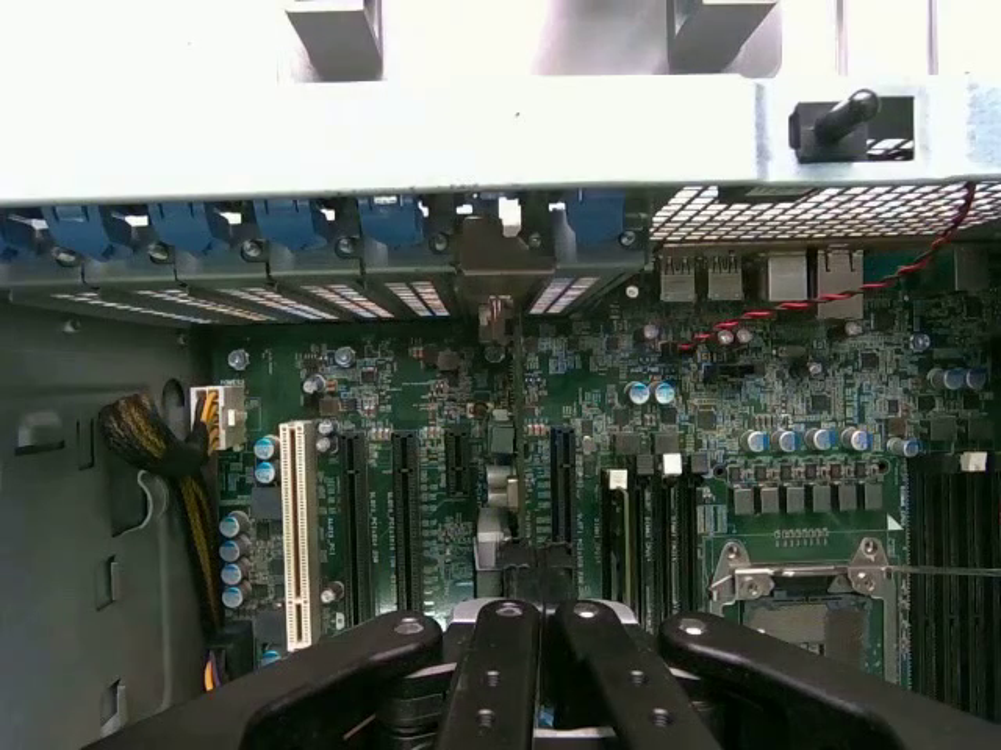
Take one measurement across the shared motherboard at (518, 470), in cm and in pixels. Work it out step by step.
Real size ≈ 28.1 cm
Edges: (220, 460), (928, 484)
Size in the image = sqrt((928 - 220)^2 + (484 - 460)^2) = 708 px
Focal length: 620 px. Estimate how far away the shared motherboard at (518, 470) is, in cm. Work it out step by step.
Depth = focal length * real size / size in the image = 620 * 28.1 / 708 = 24.6 cm
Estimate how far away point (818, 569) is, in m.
0.24
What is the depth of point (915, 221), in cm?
18.3
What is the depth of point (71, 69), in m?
0.25
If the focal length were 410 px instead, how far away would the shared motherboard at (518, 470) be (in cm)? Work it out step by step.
Depth = focal length * real size / size in the image = 410 * 28.1 / 708 = 16.3 cm
